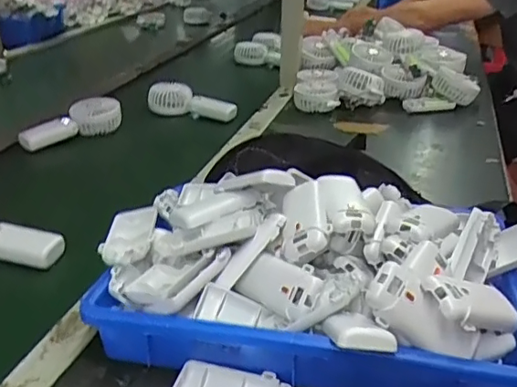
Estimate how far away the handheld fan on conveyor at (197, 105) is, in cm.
112.1
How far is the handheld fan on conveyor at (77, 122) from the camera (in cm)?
100.9
